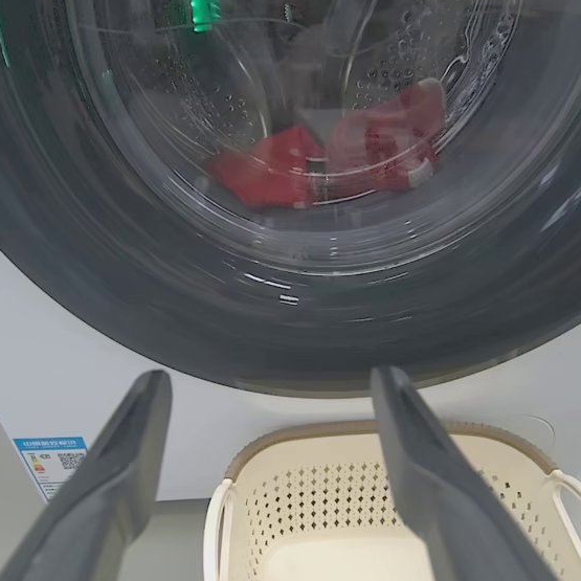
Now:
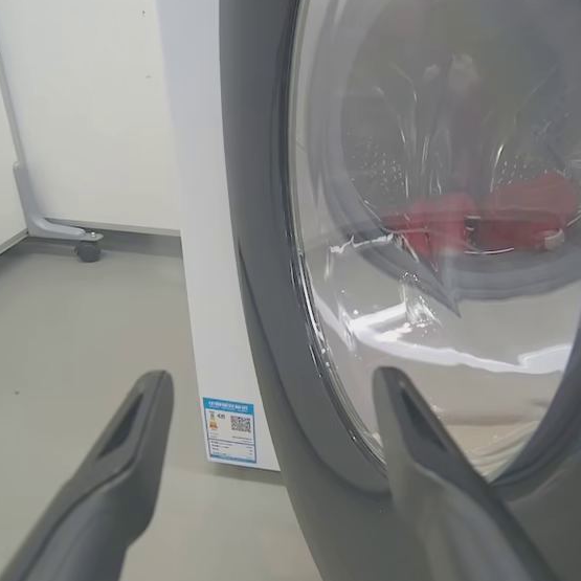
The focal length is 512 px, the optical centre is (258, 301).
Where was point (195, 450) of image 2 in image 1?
[32, 490]
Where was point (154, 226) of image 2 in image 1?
out of view
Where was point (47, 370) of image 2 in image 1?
out of view
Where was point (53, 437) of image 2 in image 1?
out of view
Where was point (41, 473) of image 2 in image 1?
out of view
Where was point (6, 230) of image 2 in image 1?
out of view
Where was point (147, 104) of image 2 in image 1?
out of view
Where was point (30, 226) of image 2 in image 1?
out of view
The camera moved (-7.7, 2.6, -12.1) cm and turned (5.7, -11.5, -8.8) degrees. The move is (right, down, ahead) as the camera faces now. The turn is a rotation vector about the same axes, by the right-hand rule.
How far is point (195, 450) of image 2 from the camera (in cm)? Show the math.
In image 1: (32, 490)
Lens distortion: small
With the camera's turn undone = (32, 490) rotated by (-5.7, 11.5, 8.8) degrees = (111, 506)
Parallax in x = 111 − 195 = -84 px
Pixels from centre = 111 − 258 = -147 px
Depth = (focal length × move right − pixels from centre × move ahead) ÷ parallax = (512 × (-7.7) − (-147) × (-12.1)) ÷ (-84) = (-3942.4 − 1778.7) ÷ (-84) = -5721.1 ÷ (-84) = 68.1 cm
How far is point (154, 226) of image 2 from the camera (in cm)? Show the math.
In image 1: out of view, so can't triangulate
Depth by eye ≈ 118.1 cm
